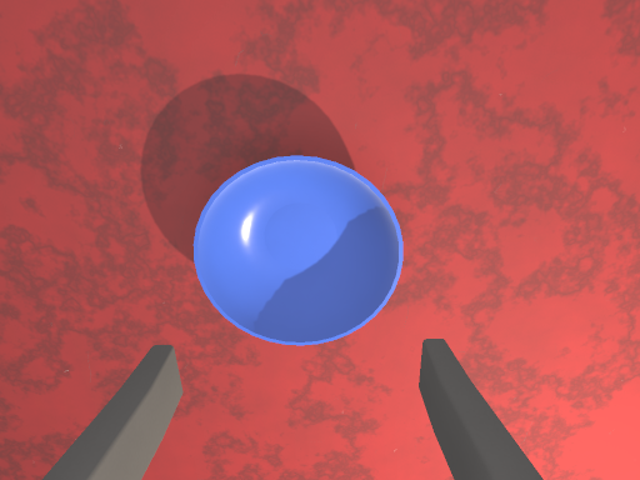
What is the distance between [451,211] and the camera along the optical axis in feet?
1.038

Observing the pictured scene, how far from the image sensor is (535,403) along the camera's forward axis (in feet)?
1.311

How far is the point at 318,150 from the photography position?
0.295 meters

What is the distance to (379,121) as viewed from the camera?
288 mm

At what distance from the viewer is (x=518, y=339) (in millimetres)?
368

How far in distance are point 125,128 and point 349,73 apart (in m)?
0.168

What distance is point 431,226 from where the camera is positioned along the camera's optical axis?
32.1cm

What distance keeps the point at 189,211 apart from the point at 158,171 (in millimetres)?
38

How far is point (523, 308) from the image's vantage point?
0.354 metres

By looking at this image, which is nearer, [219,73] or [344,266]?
[219,73]

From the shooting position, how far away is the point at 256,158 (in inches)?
11.67

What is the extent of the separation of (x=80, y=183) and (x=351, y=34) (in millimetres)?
232

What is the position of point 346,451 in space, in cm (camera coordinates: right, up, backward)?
(2.9, -23.1, -42.2)

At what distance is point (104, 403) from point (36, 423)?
0.256ft

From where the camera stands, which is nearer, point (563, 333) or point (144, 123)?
point (144, 123)

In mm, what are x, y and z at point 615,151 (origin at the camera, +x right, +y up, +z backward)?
(229, 68, -300)

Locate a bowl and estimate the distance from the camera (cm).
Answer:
(298, 250), 32.3 cm

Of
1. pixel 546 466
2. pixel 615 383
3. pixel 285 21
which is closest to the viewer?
pixel 285 21
